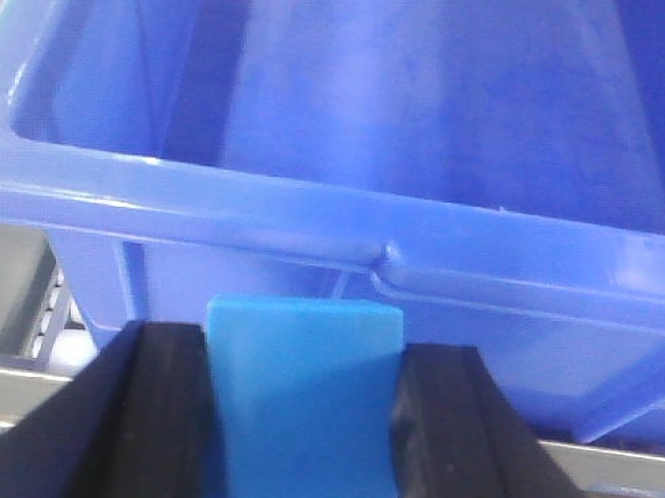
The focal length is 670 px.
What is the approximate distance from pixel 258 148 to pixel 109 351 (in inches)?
11.82

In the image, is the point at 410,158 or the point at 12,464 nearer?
the point at 12,464

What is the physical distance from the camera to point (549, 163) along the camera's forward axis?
1.417ft

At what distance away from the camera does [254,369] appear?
0.11m

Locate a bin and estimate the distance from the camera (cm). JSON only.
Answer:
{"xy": [277, 202], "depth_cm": 17.5}

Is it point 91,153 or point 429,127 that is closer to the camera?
point 91,153

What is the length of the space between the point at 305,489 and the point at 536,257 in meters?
0.10

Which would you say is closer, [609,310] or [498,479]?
[498,479]

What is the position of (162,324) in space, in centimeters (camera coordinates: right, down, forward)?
(-3.0, 1.3, 11.7)

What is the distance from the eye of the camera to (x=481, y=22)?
0.49 metres

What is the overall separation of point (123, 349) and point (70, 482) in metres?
0.04

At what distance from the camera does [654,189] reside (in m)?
0.43

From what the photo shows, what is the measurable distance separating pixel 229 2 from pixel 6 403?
29.4 cm

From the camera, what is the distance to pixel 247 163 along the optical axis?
0.39 m

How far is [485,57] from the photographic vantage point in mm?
473

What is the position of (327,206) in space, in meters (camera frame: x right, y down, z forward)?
(-0.001, -0.011, 0.177)

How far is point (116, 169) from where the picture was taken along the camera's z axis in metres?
0.17

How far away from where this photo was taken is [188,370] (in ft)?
0.33
